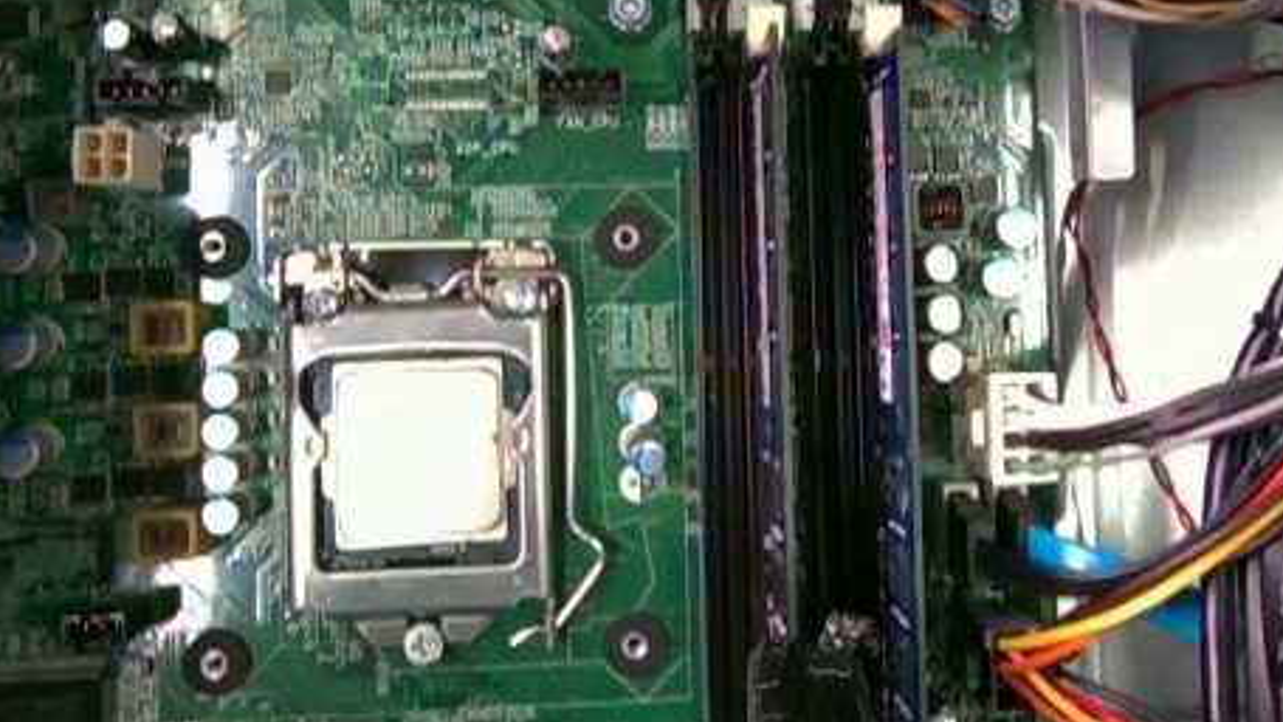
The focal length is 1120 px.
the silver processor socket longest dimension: 7 centimeters.
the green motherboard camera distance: 21 centimeters.
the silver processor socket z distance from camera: 20 centimeters.
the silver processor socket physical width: 5 centimeters.
